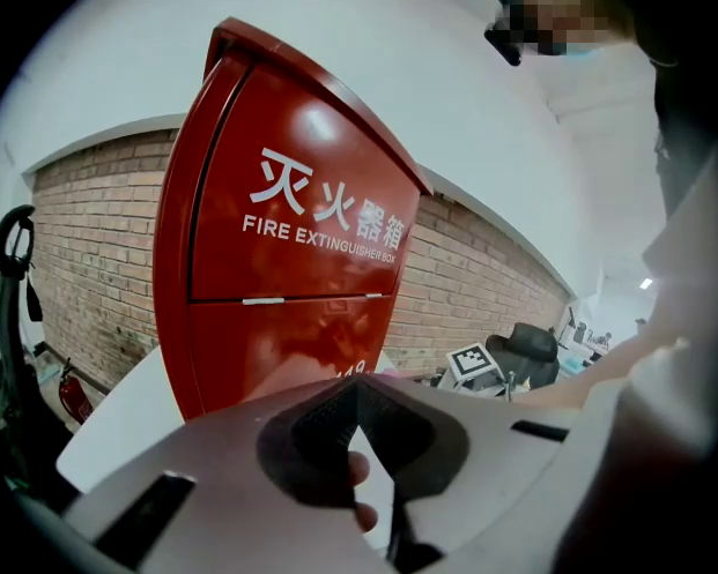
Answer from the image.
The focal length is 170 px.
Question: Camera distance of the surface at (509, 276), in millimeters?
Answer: That's 904 millimeters.

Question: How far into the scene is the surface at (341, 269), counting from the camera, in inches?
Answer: Roughly 7.9 inches.

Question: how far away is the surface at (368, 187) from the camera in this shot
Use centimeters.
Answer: I'd say 18.8 centimeters.

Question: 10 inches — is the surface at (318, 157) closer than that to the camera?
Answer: yep

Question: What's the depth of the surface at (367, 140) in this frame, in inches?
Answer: The camera is 6.4 inches from the surface at (367, 140).

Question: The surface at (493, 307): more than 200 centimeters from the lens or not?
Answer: nope

